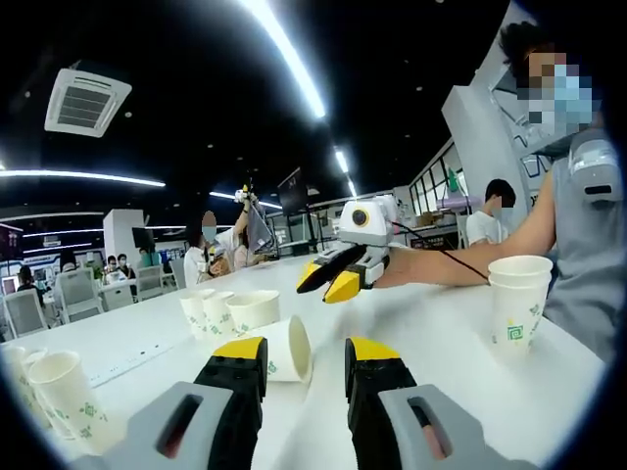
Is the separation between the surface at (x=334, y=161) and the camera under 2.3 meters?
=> No
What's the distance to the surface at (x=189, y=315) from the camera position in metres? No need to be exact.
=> Approx. 0.3 meters
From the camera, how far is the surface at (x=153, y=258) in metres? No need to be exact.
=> Approx. 2.9 meters
